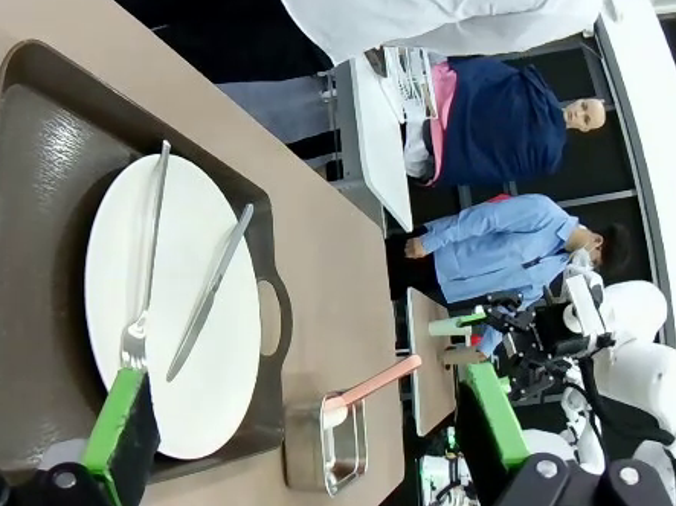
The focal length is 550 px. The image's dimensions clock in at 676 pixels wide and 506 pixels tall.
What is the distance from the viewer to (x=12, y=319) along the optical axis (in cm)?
29.4

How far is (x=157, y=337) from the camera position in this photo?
0.420m

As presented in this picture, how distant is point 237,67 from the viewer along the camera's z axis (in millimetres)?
1127

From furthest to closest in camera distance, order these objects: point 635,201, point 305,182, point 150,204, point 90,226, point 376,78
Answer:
1. point 635,201
2. point 376,78
3. point 305,182
4. point 150,204
5. point 90,226

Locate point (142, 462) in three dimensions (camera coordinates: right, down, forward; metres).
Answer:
(-0.045, 0.050, 0.118)

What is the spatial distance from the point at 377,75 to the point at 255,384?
1297 millimetres

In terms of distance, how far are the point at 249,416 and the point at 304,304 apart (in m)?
0.236

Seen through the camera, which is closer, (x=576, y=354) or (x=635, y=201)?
(x=576, y=354)

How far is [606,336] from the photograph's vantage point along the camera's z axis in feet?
2.293

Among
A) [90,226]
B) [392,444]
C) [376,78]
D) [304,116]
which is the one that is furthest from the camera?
[304,116]

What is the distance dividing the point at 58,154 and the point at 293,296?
0.425 metres

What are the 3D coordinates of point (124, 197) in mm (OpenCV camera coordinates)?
(-158, -41, 388)

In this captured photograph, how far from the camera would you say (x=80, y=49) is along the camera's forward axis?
14.86 inches

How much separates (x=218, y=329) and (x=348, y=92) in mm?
976

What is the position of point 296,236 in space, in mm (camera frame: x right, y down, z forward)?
(-57, -22, 768)

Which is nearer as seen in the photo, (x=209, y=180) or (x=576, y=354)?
(x=209, y=180)

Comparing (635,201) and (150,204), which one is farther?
(635,201)

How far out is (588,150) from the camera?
14.020 feet

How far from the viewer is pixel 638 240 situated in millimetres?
4095

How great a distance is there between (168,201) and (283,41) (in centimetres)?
73.2

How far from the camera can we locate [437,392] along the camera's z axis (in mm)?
2414

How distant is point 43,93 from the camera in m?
0.337

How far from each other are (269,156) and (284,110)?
2551 mm
